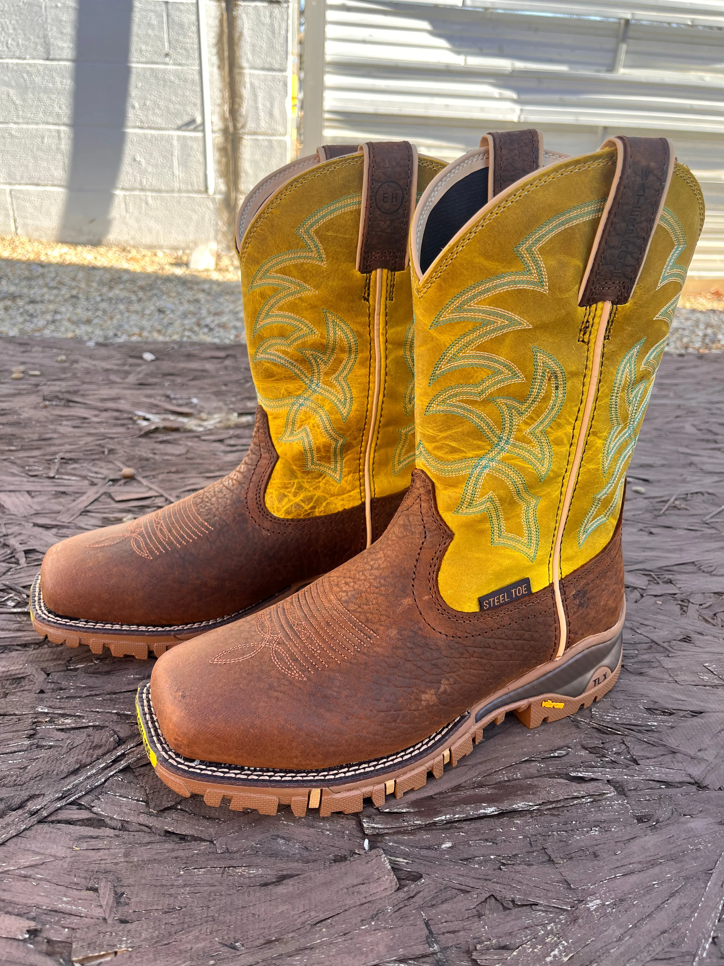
Query: Length of the yellow leather boot shaft at pixel <532, 372> (longest side)?
Result: Looks like 232 mm.
Query: need distance the lug rubber outsole at pixel <395, 766> to the yellow leather boot shaft at pixel <532, 372>
Result: That's roughly 218 mm.
